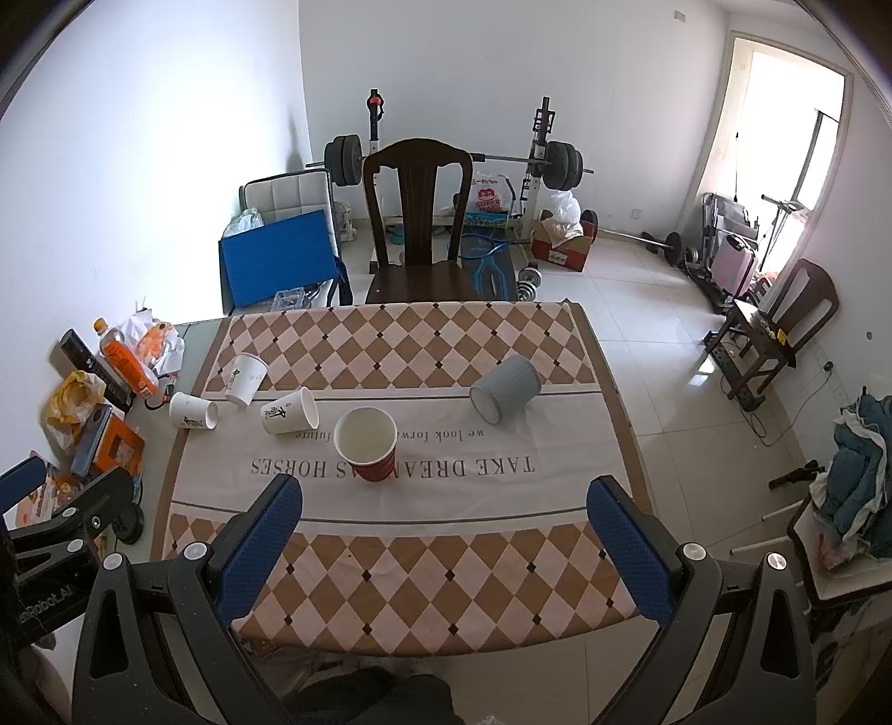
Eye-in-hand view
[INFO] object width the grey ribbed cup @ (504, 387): 83 mm
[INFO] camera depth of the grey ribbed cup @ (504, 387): 552 mm
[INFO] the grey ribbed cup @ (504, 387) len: 125 mm
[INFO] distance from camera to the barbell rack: 1651 mm
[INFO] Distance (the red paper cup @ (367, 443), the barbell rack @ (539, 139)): 2051 mm
